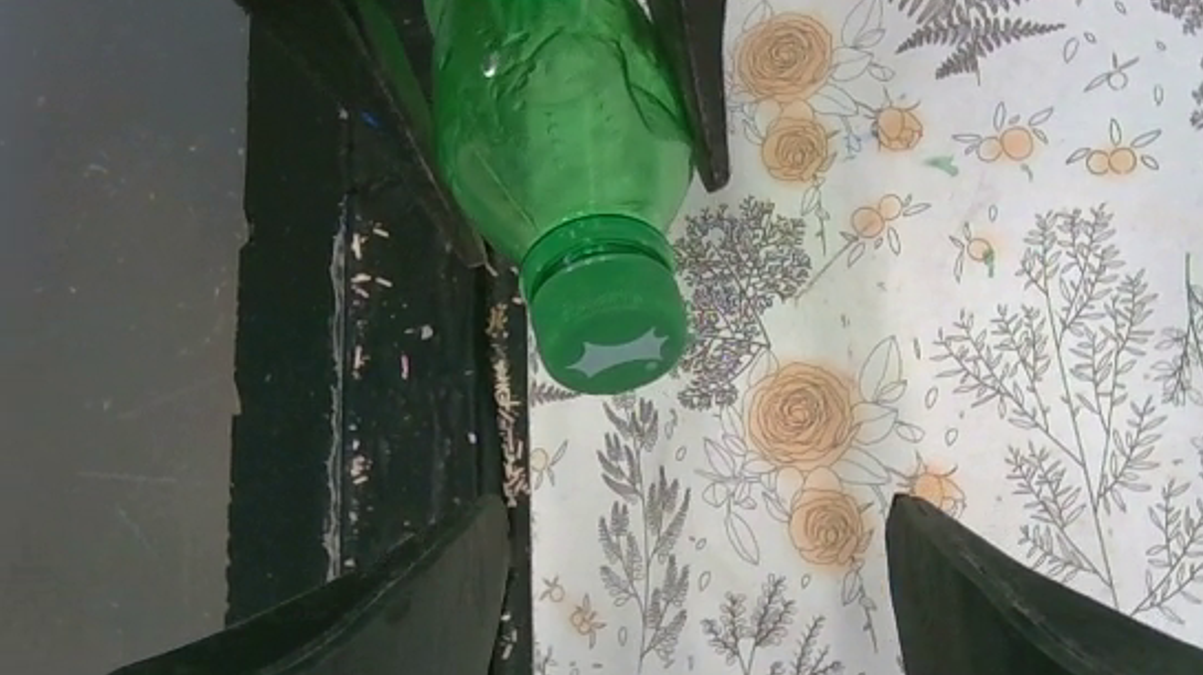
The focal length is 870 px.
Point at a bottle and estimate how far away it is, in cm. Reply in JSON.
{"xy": [559, 113], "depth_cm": 17.9}
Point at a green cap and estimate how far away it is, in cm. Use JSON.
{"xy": [608, 312], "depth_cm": 15.9}
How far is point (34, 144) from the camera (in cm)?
44.8
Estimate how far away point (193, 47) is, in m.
0.43
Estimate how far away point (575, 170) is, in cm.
17.7
